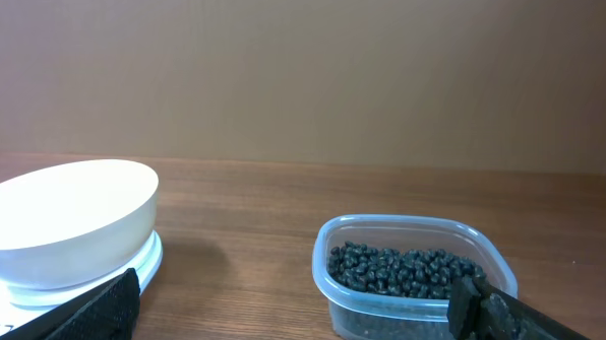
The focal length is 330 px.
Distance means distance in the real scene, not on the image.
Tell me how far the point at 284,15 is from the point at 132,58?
282 millimetres

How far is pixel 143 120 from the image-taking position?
0.632 metres

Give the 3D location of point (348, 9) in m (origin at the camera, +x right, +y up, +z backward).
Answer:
(0.072, 0.254, -0.521)

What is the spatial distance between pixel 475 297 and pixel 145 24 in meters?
0.631

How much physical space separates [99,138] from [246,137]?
30.6cm

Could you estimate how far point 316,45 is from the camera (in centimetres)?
54.8

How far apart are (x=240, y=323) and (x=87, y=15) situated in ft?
1.871

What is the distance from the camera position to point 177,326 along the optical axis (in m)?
0.304

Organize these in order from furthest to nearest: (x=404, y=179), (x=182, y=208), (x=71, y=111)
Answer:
(x=71, y=111) → (x=404, y=179) → (x=182, y=208)

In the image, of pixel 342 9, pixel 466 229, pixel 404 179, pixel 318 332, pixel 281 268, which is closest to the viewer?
pixel 318 332

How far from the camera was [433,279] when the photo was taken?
0.293 meters

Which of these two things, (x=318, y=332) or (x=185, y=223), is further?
(x=185, y=223)

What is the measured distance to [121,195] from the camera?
15.22 inches

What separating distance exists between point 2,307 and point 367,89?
543mm

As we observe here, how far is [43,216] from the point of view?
0.356 metres

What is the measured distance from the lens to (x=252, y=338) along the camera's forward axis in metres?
0.293

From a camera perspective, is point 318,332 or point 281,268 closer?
point 318,332

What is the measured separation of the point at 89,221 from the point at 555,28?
70.9 cm

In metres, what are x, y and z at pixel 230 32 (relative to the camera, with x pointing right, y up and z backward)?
(-0.122, 0.230, -0.551)

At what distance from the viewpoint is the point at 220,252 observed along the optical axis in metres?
0.399

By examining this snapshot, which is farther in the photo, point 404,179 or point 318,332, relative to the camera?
point 404,179

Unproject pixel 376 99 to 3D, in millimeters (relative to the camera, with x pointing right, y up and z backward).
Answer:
(129, 123, -579)

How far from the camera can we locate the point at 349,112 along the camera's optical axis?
0.593 m
